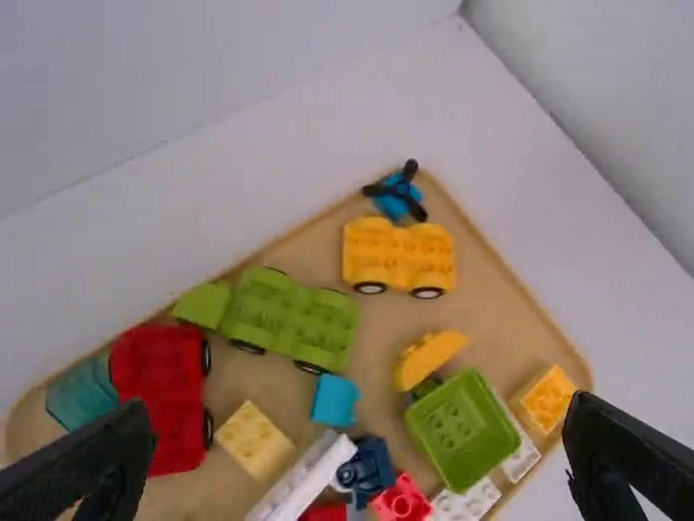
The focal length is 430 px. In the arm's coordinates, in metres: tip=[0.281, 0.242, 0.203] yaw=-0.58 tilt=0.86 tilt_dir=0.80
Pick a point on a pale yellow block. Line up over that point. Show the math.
Pale yellow block: at (255, 439)
Spot straight below the gripper: (291, 432)
Offset right in the image ≈ -0.026 m
Offset up in the image ≈ -0.005 m
Image right, in the arm's axes = (cos(yaw), sin(yaw)) = (cos(-0.58), sin(-0.58)) = (0.836, -0.548)
Image up, in the arm's axes = (-sin(yaw), cos(yaw)) = (0.548, 0.836)
Move = offset right × image right + offset up × image up = -0.026 × (0.836, -0.548) + (-0.005) × (0.548, 0.836) = (-0.024, 0.010) m
Goal = tip + move = (0.281, 0.242) + (-0.024, 0.010) = (0.257, 0.252) m
Distance to move = √((-0.024)² + 0.010²) = 0.026 m
Lined up to begin with (within 0.02 m)? 0.026 ≥ 0.02, so no
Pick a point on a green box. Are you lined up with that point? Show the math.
Green box: at (463, 431)
Spot straight below the gripper: (291, 432)
Offset right in the image ≈ 0.125 m
Offset up in the image ≈ -0.001 m
Image right, in the arm's axes = (cos(yaw), sin(yaw)) = (cos(-0.58), sin(-0.58)) = (0.836, -0.548)
Image up, in the arm's axes = (-sin(yaw), cos(yaw)) = (0.548, 0.836)
Move = offset right × image right + offset up × image up = 0.125 × (0.836, -0.548) + (-0.001) × (0.548, 0.836) = (0.104, -0.069) m
Goal = tip + move = (0.281, 0.242) + (0.104, -0.069) = (0.385, 0.173) m
Distance to move = √(0.104² + (-0.069)²) = 0.125 m
Lined up (within 0.02 m)? 0.125 ≥ 0.02, so no
